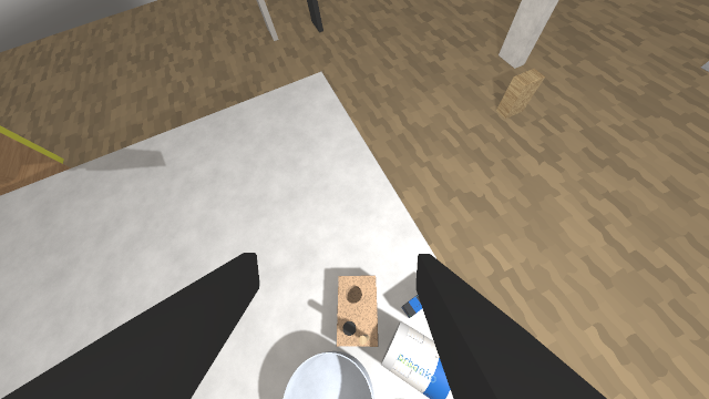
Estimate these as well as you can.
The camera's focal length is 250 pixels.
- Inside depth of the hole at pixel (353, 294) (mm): 27 millimetres
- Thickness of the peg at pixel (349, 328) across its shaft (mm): 21 millimetres
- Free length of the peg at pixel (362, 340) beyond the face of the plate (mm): 68 millimetres
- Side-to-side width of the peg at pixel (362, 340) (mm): 11 millimetres
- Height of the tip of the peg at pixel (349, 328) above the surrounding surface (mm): 10 millimetres
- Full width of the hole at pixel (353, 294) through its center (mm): 29 millimetres
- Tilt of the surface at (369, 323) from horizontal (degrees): 0 degrees
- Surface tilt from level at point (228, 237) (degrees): 0 degrees
